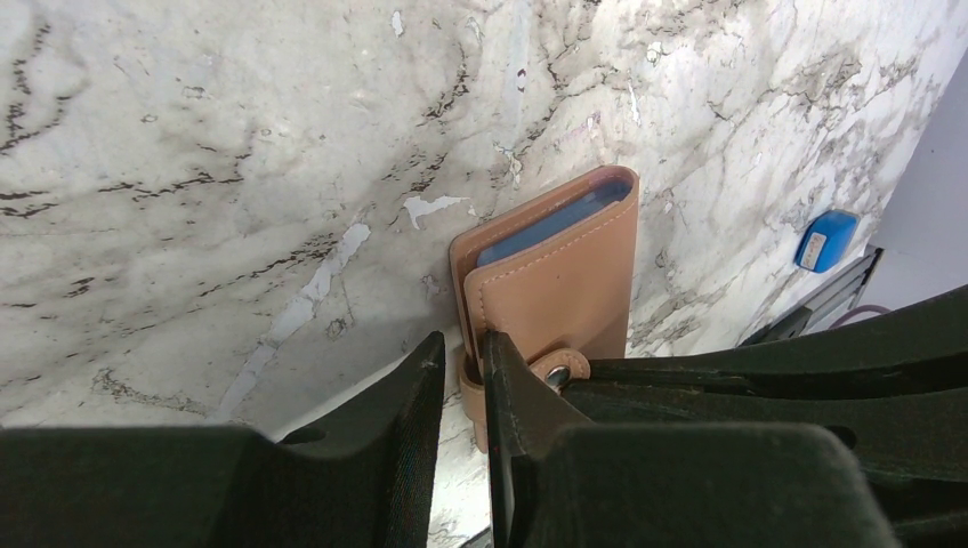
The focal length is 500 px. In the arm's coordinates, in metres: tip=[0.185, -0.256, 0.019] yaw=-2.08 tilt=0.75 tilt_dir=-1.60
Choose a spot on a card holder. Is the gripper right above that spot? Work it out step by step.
Card holder: pixel (549, 296)
Where the gripper would land: (459, 337)
Offset right in the picture ≈ 0.027 m
Offset up in the picture ≈ 0.009 m
Picture right, in the arm's axes = (cos(yaw), sin(yaw)) = (cos(-2.08), sin(-2.08)) = (-0.487, -0.873)
Picture up, in the arm's axes = (-sin(yaw), cos(yaw)) = (0.873, -0.487)
Move = offset right × picture right + offset up × picture up = 0.027 × (-0.487, -0.873) + 0.009 × (0.873, -0.487) = (-0.005, -0.028) m
Target = tip + move = (0.185, -0.256) + (-0.005, -0.028) = (0.180, -0.284) m
Length of the move = √((-0.005)² + (-0.028)²) = 0.028 m
Lined up (within 0.02 m)? 0.028 ≥ 0.02, so no
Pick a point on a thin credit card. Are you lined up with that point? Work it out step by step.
Thin credit card: pixel (613, 191)
Where the gripper would land: (459, 337)
Offset right in the picture ≈ 0.065 m
Offset up in the picture ≈ 0.032 m
Picture right, in the arm's axes = (cos(yaw), sin(yaw)) = (cos(-2.08), sin(-2.08)) = (-0.487, -0.873)
Picture up, in the arm's axes = (-sin(yaw), cos(yaw)) = (0.873, -0.487)
Move = offset right × picture right + offset up × picture up = 0.065 × (-0.487, -0.873) + 0.032 × (0.873, -0.487) = (-0.004, -0.072) m
Target = tip + move = (0.185, -0.256) + (-0.004, -0.072) = (0.181, -0.328) m
Length of the move = √((-0.004)² + (-0.072)²) = 0.072 m
Lined up (within 0.02 m)? 0.072 ≥ 0.02, so no
